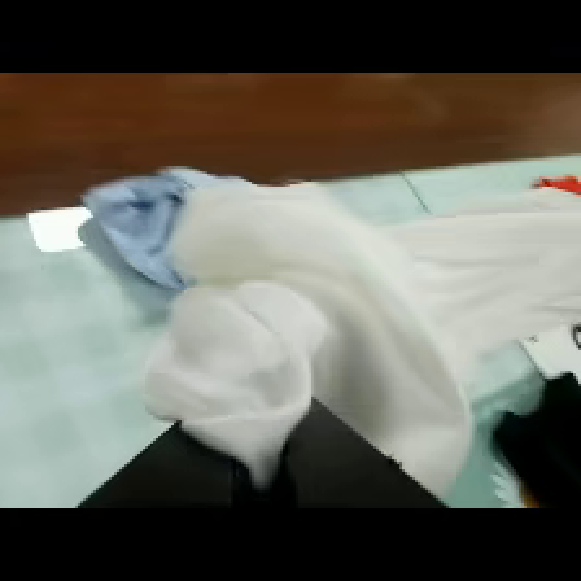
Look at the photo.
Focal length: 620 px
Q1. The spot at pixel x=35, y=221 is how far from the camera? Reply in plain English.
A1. Roughly 68.5cm.

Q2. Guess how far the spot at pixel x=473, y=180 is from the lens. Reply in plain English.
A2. Depth: 113.7cm.

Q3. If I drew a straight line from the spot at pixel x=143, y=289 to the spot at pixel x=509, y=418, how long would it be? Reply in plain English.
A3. 49.7cm

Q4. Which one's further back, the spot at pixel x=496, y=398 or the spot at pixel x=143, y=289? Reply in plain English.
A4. The farther one is the spot at pixel x=496, y=398.

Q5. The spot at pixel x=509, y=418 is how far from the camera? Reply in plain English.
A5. I'd estimate 81.3cm.

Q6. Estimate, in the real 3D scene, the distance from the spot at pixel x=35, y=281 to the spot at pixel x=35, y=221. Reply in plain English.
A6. My estimate is 7.6cm.

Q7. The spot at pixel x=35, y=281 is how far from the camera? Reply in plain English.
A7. Roughly 65.2cm from the viewpoint.

